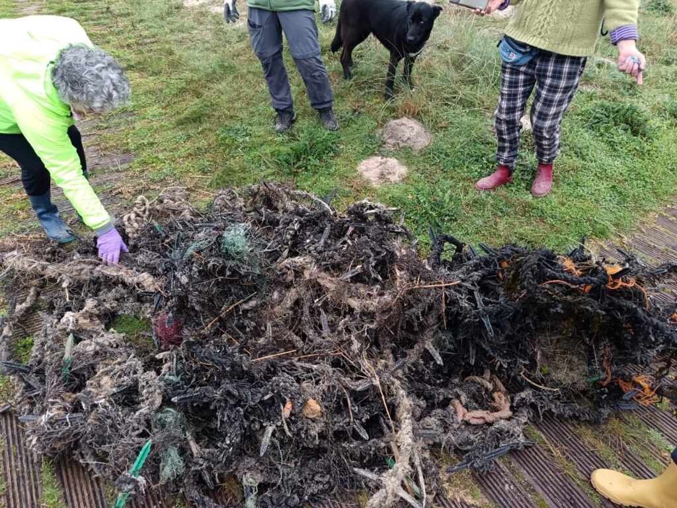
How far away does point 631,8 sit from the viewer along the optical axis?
7.31ft

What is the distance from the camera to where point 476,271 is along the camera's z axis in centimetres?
217

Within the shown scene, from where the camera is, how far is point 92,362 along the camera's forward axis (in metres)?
2.00

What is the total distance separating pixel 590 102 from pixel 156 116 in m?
4.68

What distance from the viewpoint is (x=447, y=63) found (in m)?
4.66

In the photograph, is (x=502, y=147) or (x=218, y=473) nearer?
(x=218, y=473)

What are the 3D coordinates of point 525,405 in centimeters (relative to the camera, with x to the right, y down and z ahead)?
(92, 75, 202)

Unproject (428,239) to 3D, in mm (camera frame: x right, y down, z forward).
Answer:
(673, -106, 3055)

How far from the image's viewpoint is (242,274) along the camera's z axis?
6.67 feet

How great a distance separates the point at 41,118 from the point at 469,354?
245cm

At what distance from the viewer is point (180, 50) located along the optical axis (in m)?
5.59

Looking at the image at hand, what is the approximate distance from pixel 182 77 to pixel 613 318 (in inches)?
200

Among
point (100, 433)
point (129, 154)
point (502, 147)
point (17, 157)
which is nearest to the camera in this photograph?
point (100, 433)

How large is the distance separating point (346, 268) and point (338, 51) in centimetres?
431

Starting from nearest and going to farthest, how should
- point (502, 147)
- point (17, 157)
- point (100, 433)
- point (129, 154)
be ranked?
point (100, 433) → point (17, 157) → point (502, 147) → point (129, 154)

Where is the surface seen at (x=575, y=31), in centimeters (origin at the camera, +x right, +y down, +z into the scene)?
(143, -134, 247)

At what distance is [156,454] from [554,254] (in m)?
2.02

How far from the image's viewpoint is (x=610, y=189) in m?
3.48

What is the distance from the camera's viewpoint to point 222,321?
208 cm

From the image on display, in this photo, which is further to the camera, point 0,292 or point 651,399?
point 0,292

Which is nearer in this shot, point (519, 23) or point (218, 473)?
point (218, 473)

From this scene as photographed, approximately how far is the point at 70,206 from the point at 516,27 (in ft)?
11.7

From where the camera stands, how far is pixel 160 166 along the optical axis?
3.76m
